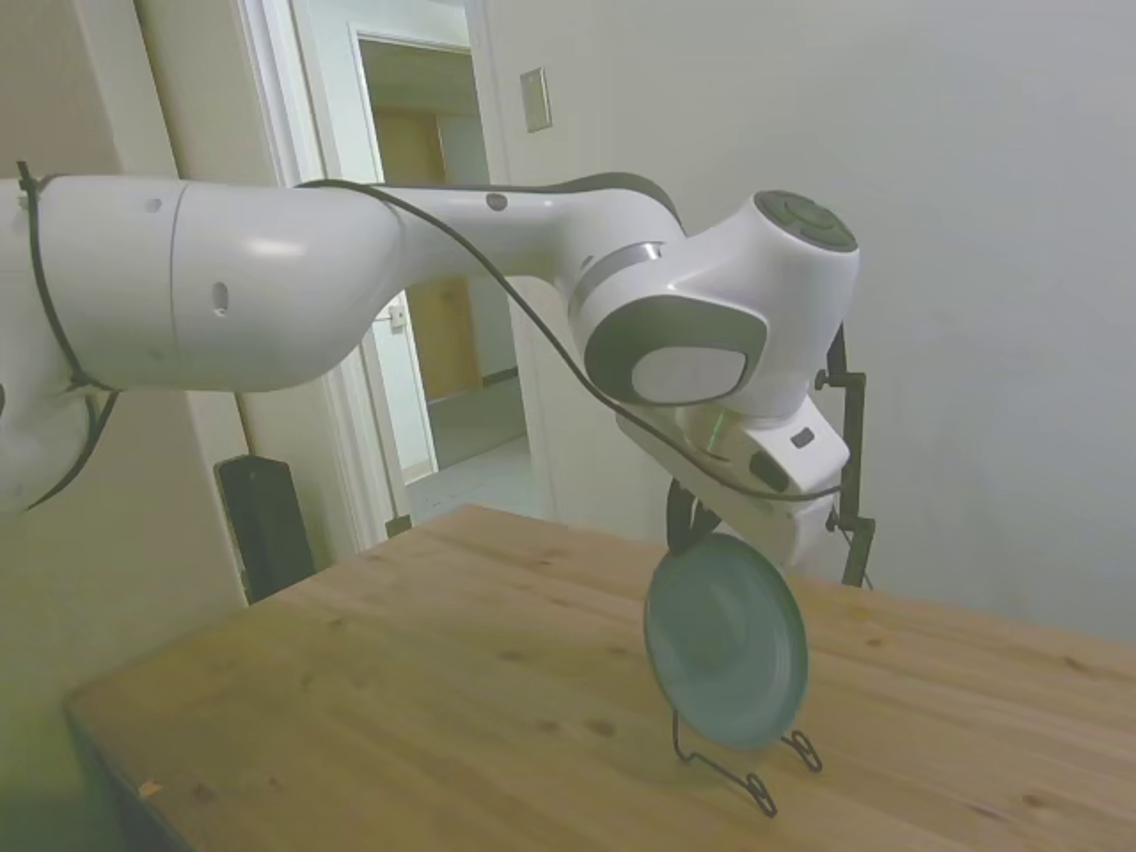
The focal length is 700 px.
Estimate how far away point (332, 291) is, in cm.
35.1
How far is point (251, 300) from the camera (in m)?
0.327
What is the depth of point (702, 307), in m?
0.396
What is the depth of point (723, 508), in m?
0.557
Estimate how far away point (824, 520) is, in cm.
51.2
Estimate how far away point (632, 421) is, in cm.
60.2
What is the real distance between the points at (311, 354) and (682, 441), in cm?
30.9
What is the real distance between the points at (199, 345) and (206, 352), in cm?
0.5
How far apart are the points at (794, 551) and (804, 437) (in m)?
0.087
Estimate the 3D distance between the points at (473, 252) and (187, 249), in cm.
18.7
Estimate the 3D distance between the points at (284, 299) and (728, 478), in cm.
34.8
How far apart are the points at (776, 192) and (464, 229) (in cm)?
19.6
